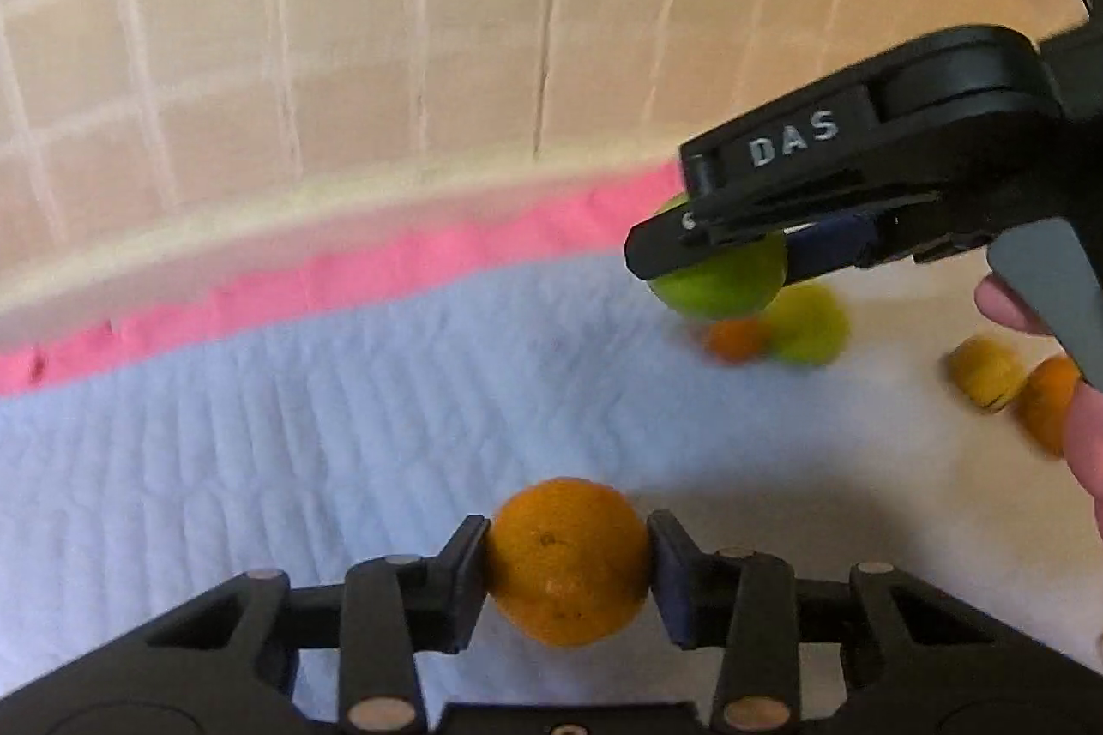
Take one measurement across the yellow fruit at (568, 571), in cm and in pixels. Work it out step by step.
Real size ≈ 3.7 cm
Edge pixels: (568, 478), (568, 646)
Size in pixels = 646 - 478 = 168 px
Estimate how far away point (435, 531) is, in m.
0.24
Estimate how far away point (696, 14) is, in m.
0.36
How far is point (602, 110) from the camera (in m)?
0.39
